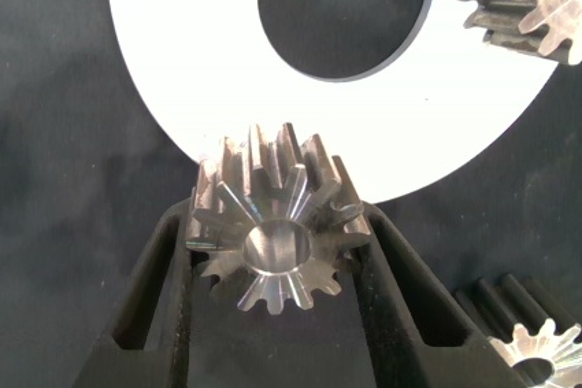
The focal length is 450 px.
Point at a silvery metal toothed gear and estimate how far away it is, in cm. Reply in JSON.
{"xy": [278, 225], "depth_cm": 10.0}
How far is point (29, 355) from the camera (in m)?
0.211
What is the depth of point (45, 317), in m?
0.199
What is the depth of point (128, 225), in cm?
17.4
